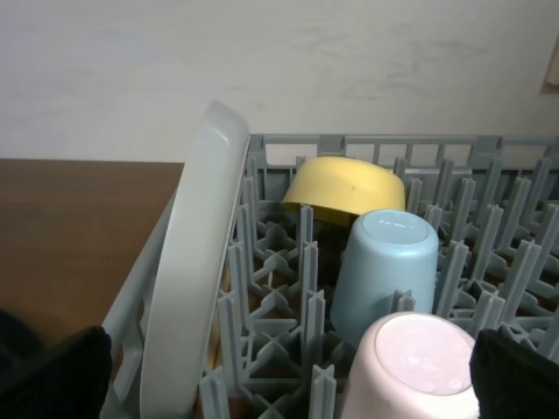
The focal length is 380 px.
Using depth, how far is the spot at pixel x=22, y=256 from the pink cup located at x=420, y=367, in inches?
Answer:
Roughly 16.8 in in a straight line.
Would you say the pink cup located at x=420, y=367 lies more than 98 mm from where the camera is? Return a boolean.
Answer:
True
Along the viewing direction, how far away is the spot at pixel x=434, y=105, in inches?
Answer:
About 22.2 in.
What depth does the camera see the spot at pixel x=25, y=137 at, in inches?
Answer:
Somewhere near 24.7 in.
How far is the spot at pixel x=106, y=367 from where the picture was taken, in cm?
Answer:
Roughly 9.5 cm.
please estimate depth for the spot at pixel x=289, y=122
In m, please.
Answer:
The depth is 0.590 m.
